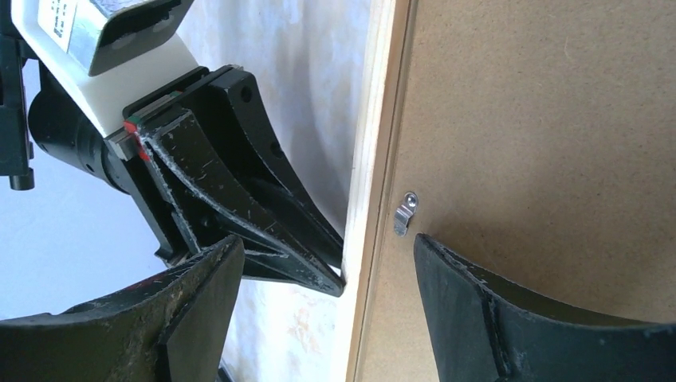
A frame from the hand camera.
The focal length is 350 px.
The picture puts the small metal clip at pixel [405, 214] at a depth of 0.16 m.
Right now, the backing board at pixel [542, 143] is 0.09 m from the gripper tips.
